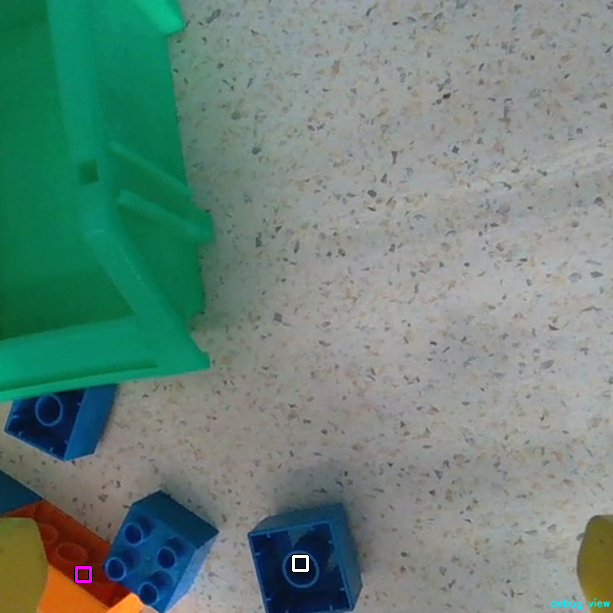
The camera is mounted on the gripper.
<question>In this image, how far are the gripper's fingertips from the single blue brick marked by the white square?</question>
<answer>I'd put it at 4.4 inches.</answer>
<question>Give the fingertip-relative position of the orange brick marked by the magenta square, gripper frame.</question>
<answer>I'd say 3.4 inches left, 4.0 inches down and 3.2 inches forward.</answer>
